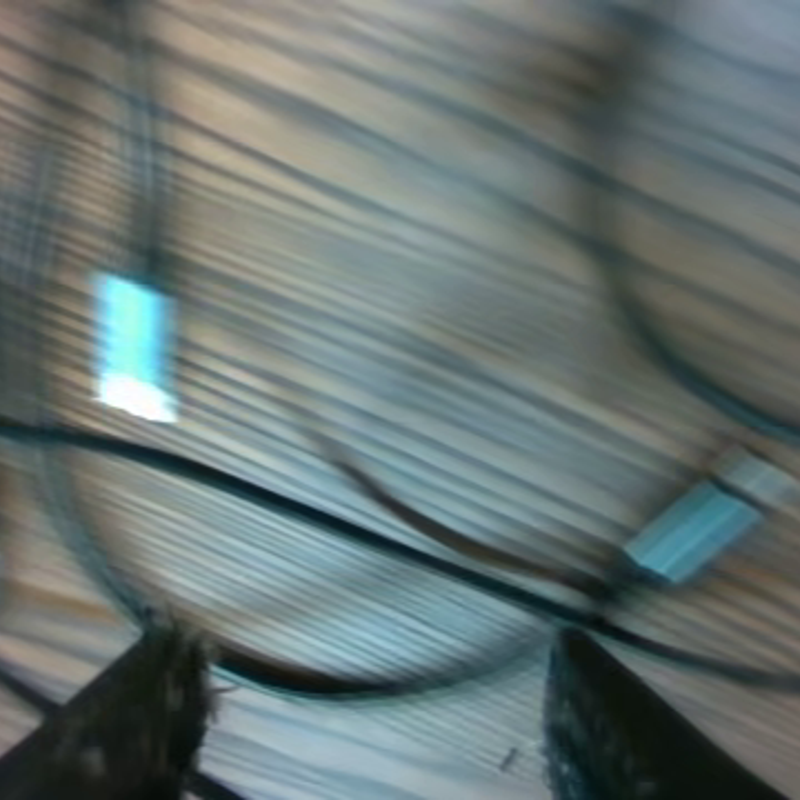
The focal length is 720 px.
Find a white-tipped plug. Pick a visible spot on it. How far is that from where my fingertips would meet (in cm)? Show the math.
Where the fingertips would meet: at (383, 661), depth ≈ 9.5 cm
White-tipped plug: at (136, 307), depth ≈ 14.0 cm
Ahead = object depth − fingertip depth = 14.0 − 9.5 = 4.5 cm
Right of the fingertips ≈ -4.8 cm
Down from the fingertips ≈ -5.2 cm
Straight-line distance = √(ahead² + right² + down²) = √(4.5² + (-4.8)² + (-5.2)²) = 8.4 cm
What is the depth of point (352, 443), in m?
0.141
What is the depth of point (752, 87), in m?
0.105
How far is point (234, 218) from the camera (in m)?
0.129
